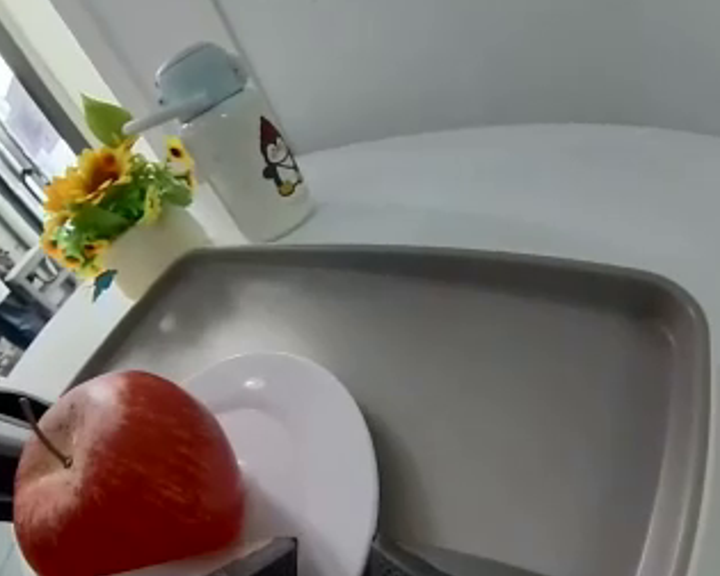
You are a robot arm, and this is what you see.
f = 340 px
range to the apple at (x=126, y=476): 6.5 centimeters.
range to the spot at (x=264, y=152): 29.6 centimeters.
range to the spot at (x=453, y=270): 17.7 centimeters.
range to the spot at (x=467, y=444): 11.2 centimeters.
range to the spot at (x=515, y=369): 13.0 centimeters.
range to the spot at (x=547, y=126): 34.9 centimeters.
